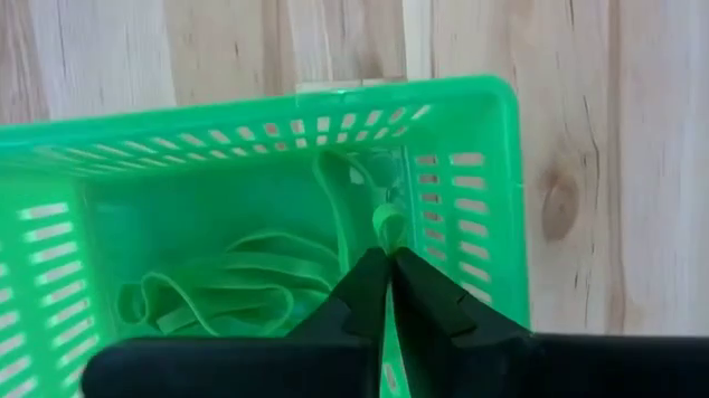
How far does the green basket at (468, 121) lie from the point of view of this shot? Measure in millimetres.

102 mm

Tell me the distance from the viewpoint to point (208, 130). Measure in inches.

3.5 in

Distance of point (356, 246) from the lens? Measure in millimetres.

142 mm

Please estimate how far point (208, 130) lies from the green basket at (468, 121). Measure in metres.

0.069 m

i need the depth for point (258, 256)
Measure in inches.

5.4 in

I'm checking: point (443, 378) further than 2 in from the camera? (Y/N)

Y

